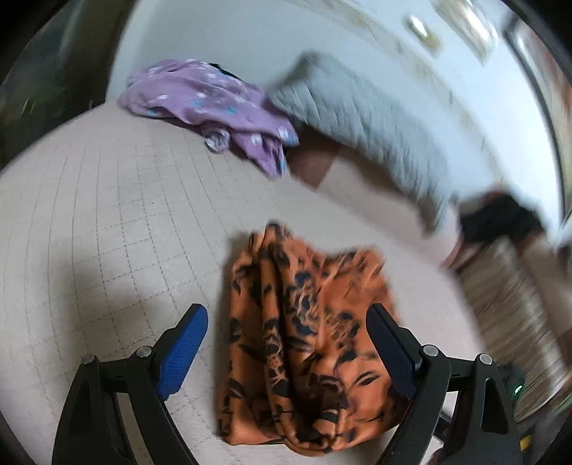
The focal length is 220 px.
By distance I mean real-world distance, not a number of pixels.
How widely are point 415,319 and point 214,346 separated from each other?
0.39 m

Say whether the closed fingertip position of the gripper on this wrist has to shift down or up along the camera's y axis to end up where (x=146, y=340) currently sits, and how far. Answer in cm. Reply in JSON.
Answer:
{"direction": "down", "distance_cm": 4.6}

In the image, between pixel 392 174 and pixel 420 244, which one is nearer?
pixel 392 174

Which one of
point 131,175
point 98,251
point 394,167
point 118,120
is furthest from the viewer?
point 394,167

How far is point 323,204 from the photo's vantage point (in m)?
0.47

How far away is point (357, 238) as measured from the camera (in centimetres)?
44.6

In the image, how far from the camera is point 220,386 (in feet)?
0.50

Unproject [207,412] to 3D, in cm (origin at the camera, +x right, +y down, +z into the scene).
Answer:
(-6.3, 13.6, 13.2)

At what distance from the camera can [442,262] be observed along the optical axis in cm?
73.4

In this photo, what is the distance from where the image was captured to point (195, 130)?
386mm

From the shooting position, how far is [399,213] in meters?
0.60

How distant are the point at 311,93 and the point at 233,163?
0.23 meters

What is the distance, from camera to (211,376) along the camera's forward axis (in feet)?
0.51

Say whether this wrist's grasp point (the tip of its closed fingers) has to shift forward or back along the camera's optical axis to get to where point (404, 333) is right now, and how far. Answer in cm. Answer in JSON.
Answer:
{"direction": "back", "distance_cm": 5.2}

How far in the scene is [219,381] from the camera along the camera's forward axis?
156 millimetres

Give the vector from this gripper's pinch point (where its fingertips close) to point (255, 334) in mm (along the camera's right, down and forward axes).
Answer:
(-27, 48, 58)

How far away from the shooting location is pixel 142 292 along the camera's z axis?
0.17 m

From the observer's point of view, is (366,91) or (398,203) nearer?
(366,91)

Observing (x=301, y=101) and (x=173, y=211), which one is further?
(x=301, y=101)

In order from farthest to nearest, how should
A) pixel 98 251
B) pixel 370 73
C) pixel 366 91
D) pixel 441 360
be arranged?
pixel 370 73 > pixel 366 91 > pixel 98 251 > pixel 441 360

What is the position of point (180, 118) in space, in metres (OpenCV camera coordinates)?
(-0.217, -0.261, 0.358)

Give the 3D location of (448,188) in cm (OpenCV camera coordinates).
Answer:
(48.5, -16.8, 50.6)

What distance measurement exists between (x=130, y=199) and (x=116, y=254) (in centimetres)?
8.5

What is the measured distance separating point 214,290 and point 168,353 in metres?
0.15

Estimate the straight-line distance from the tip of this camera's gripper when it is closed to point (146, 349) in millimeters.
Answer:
84

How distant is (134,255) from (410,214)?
27.54 inches

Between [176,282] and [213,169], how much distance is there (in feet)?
0.71
